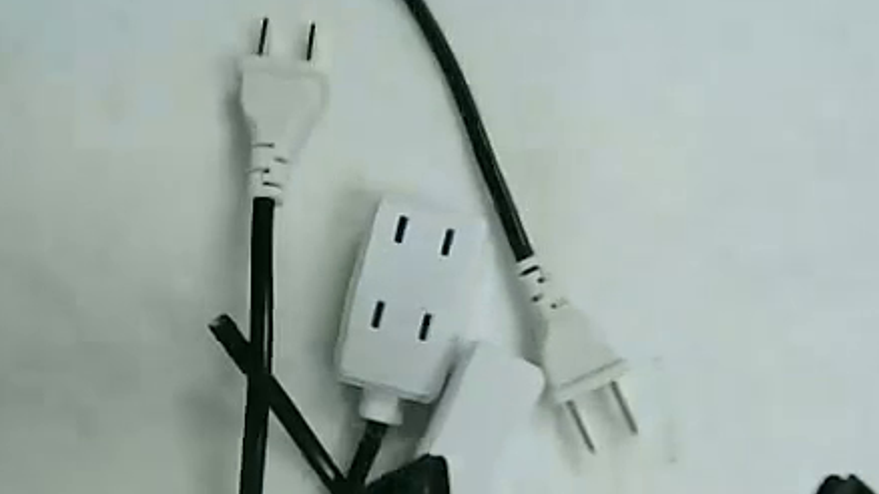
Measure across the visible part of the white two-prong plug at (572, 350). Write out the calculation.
Real size ≈ 1.8 cm
Edges: (543, 372), (597, 333)
Size in pixels = √((597 − 543)² + (372 − 333)²) = 67 px
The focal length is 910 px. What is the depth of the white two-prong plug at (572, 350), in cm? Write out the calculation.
Depth = focal length × real size ÷ size in pixels = 910 × 1.8 ÷ 67 = 24.4 cm
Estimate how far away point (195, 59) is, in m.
0.245
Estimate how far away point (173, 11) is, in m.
0.245
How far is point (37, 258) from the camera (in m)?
0.241
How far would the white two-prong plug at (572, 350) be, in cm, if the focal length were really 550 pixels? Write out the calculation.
Depth = focal length × real size ÷ size in pixels = 550 × 1.8 ÷ 67 = 14.8 cm
